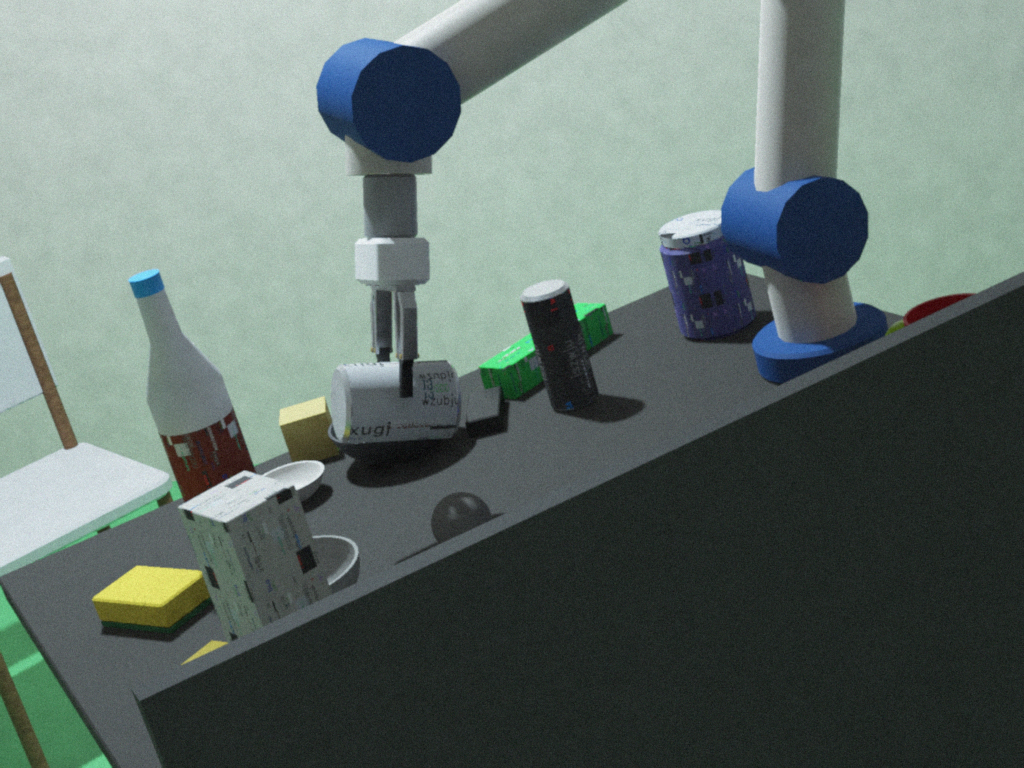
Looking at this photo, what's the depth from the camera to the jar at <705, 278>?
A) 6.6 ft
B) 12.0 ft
A) 6.6 ft
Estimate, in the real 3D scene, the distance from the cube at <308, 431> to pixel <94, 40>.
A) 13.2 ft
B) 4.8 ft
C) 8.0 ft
C) 8.0 ft
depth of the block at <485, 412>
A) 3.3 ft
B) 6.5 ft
B) 6.5 ft
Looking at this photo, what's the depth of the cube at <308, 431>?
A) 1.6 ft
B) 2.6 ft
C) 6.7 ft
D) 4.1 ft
C) 6.7 ft
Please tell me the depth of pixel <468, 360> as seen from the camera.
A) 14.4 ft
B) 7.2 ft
A) 14.4 ft
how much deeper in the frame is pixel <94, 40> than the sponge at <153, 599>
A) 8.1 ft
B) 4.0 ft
A) 8.1 ft
